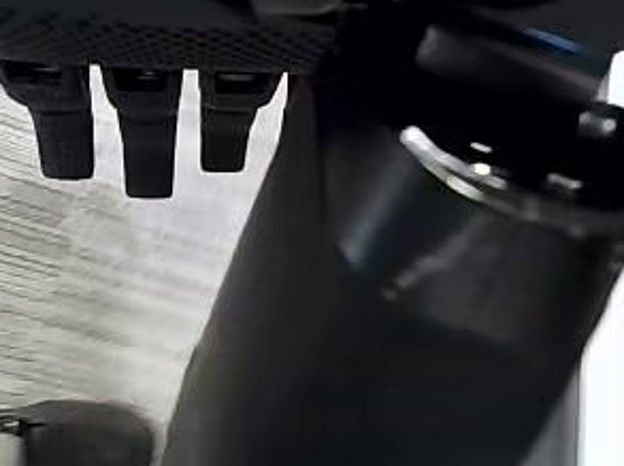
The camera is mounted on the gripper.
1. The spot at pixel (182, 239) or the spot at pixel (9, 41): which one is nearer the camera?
the spot at pixel (9, 41)
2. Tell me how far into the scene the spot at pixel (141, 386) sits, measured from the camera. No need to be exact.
around 562 mm
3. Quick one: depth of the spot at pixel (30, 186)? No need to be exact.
around 549 mm
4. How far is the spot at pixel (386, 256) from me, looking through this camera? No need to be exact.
around 71 mm
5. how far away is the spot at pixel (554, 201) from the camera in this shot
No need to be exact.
around 68 mm
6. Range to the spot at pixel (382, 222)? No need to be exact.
around 70 mm
